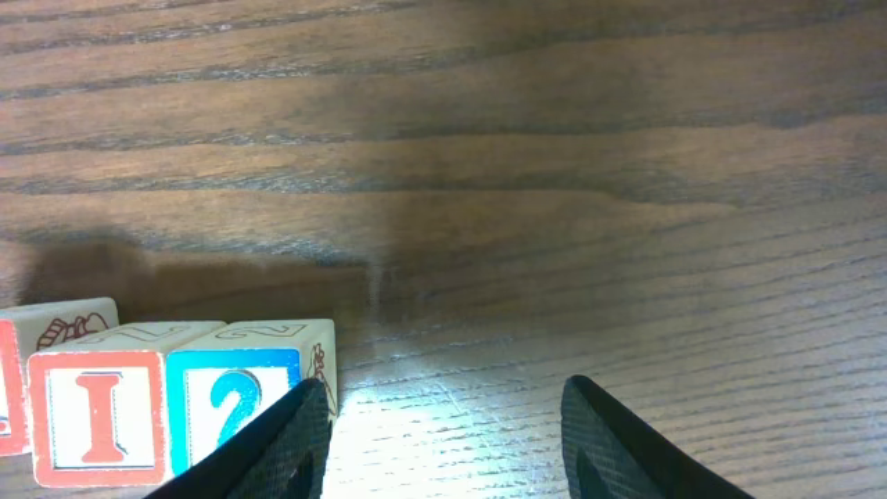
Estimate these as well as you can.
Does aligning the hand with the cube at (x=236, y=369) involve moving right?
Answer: No
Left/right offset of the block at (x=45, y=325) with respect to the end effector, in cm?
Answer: Maybe 9.1cm left.
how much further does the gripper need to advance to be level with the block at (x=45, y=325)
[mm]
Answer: About 13mm.
